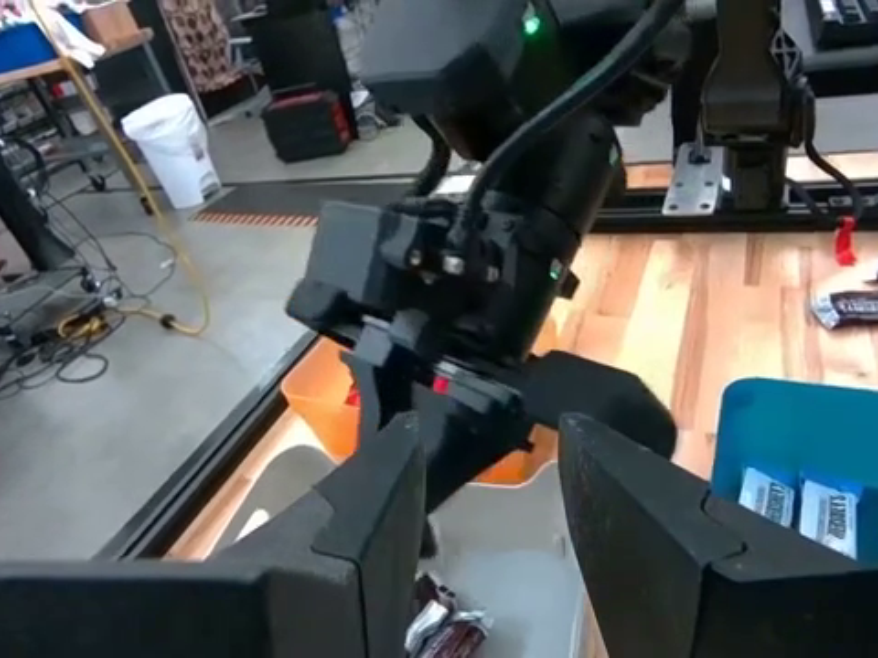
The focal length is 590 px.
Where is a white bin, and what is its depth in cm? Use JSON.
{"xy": [163, 127], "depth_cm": 361.2}
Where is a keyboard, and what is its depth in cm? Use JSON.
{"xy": [845, 33], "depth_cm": 76.3}
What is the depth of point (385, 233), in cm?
19.9
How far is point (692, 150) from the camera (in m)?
0.71
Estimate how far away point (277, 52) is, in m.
4.29
